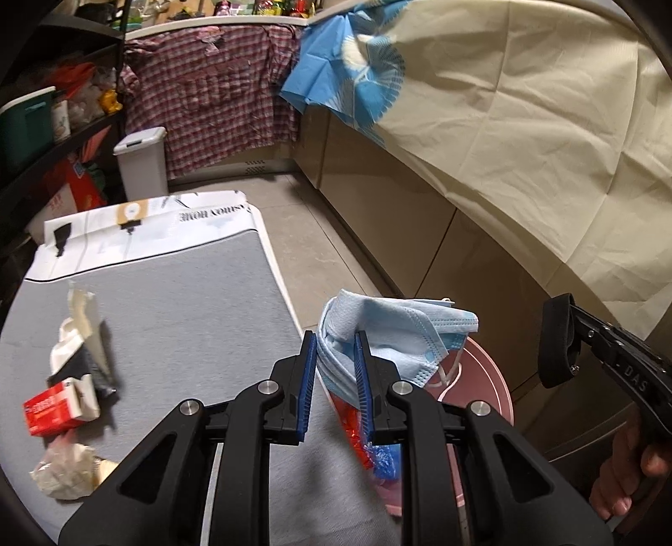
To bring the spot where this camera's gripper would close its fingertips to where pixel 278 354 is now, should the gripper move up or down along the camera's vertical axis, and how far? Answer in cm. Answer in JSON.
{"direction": "down", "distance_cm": 3.6}

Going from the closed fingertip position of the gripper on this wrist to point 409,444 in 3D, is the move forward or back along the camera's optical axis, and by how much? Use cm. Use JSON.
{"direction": "back", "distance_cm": 7.6}

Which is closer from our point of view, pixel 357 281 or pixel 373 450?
pixel 373 450

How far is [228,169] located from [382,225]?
89.7cm

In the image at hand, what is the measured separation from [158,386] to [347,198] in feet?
2.360

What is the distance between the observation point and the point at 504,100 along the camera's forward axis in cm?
23.5

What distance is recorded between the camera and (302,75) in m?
0.653

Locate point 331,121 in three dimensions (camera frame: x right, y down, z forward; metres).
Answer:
(-0.017, -0.513, 0.766)

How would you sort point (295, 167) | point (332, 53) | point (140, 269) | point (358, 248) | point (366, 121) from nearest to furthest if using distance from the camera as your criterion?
point (140, 269) < point (366, 121) < point (332, 53) < point (358, 248) < point (295, 167)

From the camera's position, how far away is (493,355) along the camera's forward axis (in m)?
0.378

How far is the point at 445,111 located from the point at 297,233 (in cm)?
67.3

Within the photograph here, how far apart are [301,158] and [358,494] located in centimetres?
115.9

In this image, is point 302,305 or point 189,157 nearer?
point 302,305

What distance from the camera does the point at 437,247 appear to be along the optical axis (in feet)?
1.561

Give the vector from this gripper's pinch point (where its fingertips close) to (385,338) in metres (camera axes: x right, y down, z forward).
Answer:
(0.026, -0.001, 0.000)

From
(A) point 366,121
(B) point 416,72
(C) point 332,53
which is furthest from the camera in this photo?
(C) point 332,53

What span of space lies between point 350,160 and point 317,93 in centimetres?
24.6

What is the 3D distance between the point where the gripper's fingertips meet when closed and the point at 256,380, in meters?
0.108

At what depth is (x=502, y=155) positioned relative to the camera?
0.256m

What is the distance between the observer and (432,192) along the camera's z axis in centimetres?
45.9

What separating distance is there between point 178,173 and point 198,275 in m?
0.989

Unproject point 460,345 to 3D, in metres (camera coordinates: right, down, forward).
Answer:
(0.075, 0.044, 0.140)

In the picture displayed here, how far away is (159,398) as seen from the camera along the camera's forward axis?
6.52 inches

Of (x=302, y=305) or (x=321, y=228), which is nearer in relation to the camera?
(x=302, y=305)

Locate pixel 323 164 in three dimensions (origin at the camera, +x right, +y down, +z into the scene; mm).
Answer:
(-48, -401, 887)

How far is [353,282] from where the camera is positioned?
0.772 meters

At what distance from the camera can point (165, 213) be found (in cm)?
33.6
